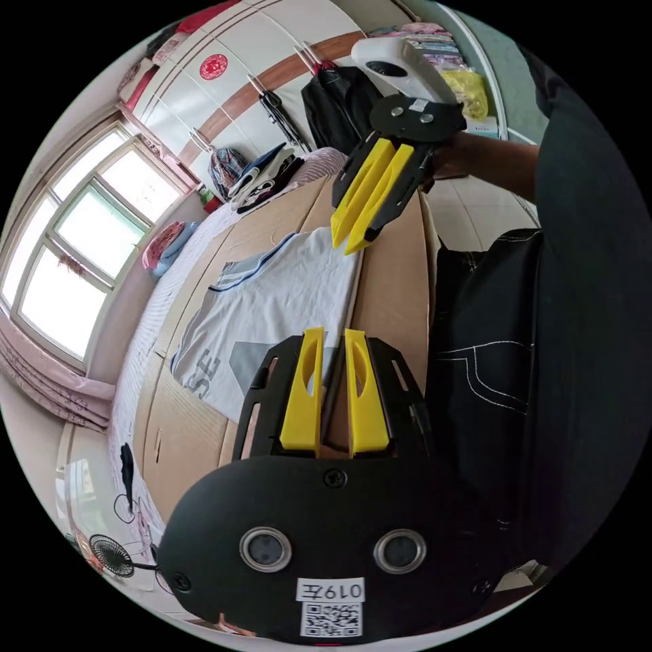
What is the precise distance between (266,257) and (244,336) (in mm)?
191

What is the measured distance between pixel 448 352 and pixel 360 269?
0.647ft

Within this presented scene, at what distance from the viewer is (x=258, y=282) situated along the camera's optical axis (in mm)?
431

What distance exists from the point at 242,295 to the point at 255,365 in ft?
0.678

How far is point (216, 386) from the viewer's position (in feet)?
1.193

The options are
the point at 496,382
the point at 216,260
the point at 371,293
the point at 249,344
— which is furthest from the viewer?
the point at 216,260

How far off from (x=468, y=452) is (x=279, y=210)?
0.865 metres

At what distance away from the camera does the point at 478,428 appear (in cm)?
16.0

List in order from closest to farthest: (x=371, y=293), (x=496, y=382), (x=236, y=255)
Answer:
(x=496, y=382) → (x=371, y=293) → (x=236, y=255)

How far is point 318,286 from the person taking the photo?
0.345m

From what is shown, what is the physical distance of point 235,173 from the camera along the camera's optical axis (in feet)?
6.067

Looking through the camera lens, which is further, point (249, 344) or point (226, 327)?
point (226, 327)

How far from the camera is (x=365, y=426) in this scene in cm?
6.8

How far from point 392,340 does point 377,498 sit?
8.81 inches

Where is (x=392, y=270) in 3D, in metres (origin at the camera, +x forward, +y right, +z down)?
(0.297, 0.106, -0.100)

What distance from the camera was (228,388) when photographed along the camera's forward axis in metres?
0.345

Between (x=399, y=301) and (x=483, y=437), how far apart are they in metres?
0.212

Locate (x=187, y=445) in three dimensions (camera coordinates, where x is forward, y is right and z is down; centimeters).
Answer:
(35.9, -36.3, 29.5)

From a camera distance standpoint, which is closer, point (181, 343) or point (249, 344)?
point (249, 344)

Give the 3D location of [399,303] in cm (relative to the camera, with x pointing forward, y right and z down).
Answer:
(26.8, 10.5, -4.1)

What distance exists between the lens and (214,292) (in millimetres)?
528

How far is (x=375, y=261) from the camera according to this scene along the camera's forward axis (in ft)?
1.052

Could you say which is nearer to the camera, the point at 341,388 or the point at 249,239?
the point at 341,388
